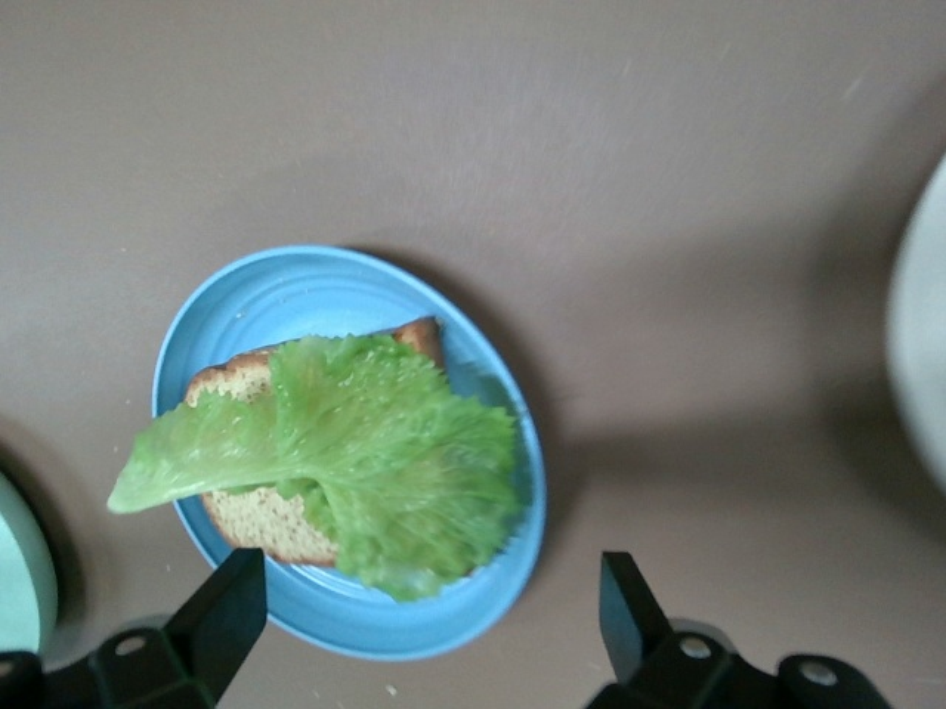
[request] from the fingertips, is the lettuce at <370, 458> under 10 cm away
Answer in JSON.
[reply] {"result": true}
